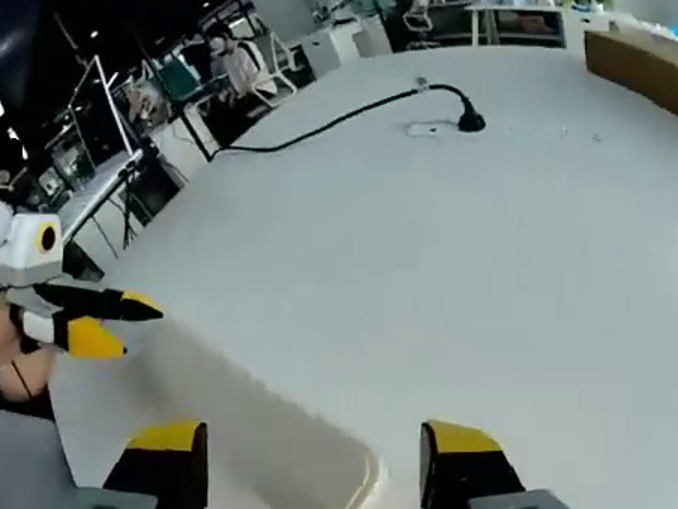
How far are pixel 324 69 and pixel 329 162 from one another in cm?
357.7

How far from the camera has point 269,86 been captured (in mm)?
2306

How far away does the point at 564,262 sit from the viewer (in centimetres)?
19.5

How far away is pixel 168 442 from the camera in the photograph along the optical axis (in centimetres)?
7.5

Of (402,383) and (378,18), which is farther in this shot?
(378,18)

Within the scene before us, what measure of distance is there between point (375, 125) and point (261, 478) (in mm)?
469

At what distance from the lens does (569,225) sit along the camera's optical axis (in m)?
0.215

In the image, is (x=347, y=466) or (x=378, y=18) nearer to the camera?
(x=347, y=466)

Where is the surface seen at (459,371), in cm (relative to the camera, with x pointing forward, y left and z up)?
(17.4, -7.5, -6.9)

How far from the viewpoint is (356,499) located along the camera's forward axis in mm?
137

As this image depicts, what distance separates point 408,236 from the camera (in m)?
0.271

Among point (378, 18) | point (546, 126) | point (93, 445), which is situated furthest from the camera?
point (378, 18)

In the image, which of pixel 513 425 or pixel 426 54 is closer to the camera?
pixel 513 425

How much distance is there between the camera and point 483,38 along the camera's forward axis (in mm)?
3563

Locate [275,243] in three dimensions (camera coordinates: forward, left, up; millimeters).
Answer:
(332, 67, 12)

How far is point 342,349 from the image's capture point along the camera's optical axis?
0.215m

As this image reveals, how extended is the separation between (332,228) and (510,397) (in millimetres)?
223

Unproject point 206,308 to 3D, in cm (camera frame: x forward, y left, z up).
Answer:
(29.9, 13.4, -5.4)

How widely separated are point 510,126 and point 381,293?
293 millimetres

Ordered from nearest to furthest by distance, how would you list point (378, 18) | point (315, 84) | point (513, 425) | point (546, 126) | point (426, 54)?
1. point (513, 425)
2. point (546, 126)
3. point (426, 54)
4. point (315, 84)
5. point (378, 18)

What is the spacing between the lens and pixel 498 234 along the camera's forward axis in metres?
0.236

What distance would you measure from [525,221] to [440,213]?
0.258ft

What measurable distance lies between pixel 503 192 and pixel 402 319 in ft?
0.526
